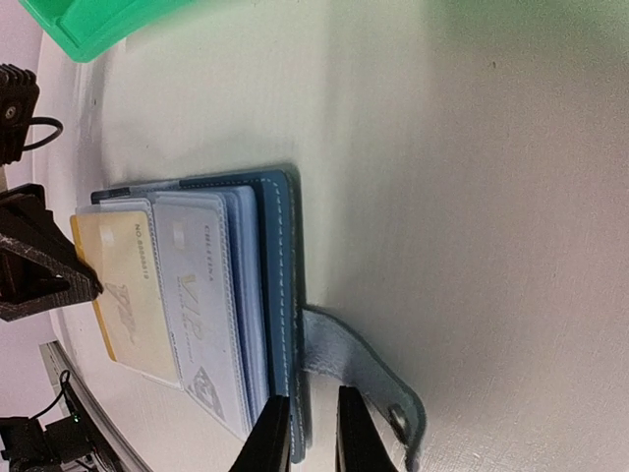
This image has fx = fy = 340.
How far is the point at (326,383) from the point at (284,209) (inches)? Tell me briefly.
Just about 2.2 inches.
Let me know whether the point at (284,209) is farther from the camera than 2 inches. Reply YES or NO.
YES
Which is farther from the spot the photo was taken from, the point at (326,383) or the point at (129,389)? Tell me briefly.
The point at (129,389), it's more distant.
ok so the point at (125,352) and the point at (292,294), which one is further away from the camera in this shot
Tell me briefly.
Probably the point at (125,352).
which of the point at (137,389) and the point at (473,253) does the camera see from farther away
Tell me briefly.
The point at (137,389) is deeper.
